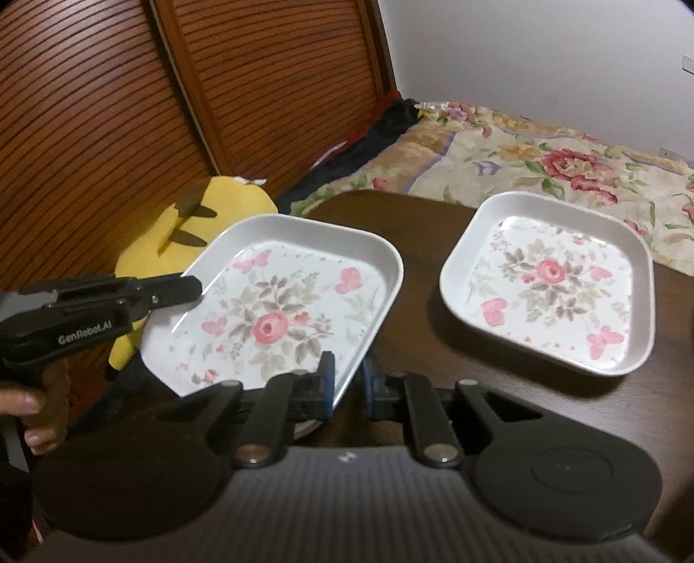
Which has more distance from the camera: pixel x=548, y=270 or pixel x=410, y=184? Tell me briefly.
Looks like pixel x=410, y=184.
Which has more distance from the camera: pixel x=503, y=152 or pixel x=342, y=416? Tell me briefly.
Looks like pixel x=503, y=152.
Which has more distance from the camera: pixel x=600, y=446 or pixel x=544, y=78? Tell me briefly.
Looks like pixel x=544, y=78.
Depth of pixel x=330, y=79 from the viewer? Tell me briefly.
Roughly 0.830 m.
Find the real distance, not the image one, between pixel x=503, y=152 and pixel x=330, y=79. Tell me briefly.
approx 0.578 m
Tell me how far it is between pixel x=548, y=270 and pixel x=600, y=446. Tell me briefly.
Close to 0.181 m.
